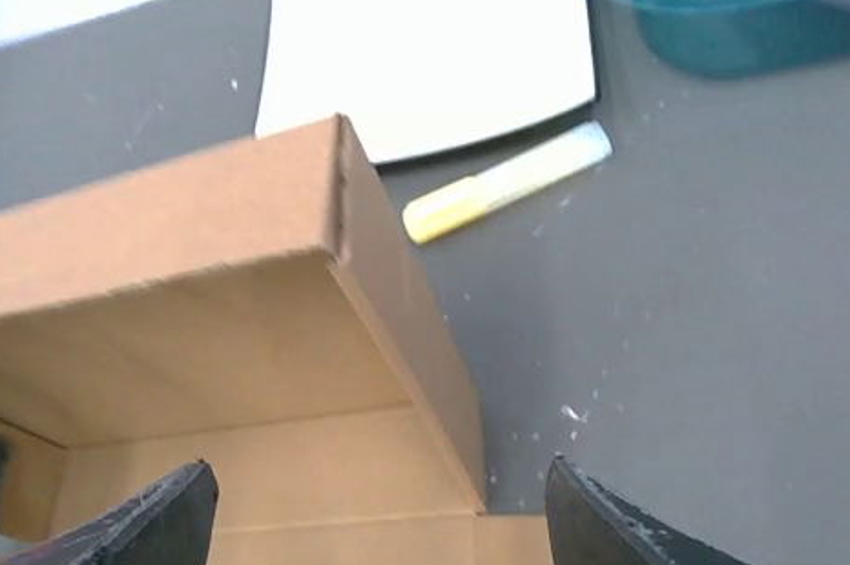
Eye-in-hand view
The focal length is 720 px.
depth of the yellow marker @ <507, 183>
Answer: 390 millimetres
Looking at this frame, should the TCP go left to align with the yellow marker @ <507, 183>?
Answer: no
